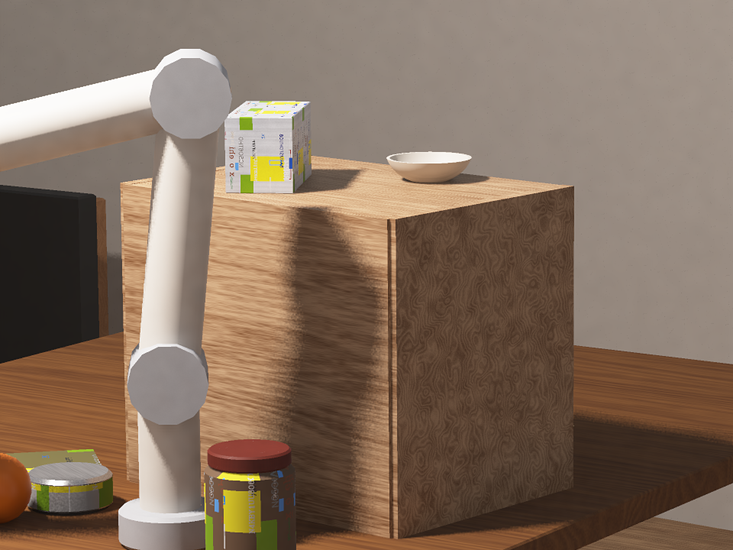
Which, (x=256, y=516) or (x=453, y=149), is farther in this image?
(x=453, y=149)

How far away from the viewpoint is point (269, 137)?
3.143 meters

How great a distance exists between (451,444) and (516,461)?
0.337ft

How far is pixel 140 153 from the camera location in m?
6.537

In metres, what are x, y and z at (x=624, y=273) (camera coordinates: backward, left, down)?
(-5.839, -0.464, -0.003)

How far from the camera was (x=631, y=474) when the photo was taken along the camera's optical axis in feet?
10.784

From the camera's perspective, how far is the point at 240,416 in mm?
3157

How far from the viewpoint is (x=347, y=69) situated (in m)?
6.172

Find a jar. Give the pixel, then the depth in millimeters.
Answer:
(250,496), 2866 millimeters

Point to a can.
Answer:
[70,489]

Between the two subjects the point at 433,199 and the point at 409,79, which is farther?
the point at 409,79

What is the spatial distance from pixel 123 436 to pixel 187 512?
48.1 cm

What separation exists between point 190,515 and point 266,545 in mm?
142

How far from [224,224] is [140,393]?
238 mm

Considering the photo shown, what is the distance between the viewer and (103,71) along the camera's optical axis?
656.7 cm

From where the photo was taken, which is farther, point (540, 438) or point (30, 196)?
point (30, 196)

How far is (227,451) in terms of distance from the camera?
2.890 m

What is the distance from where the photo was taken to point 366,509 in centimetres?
306.0

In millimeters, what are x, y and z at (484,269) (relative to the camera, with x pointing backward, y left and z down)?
(-3094, -112, -5)
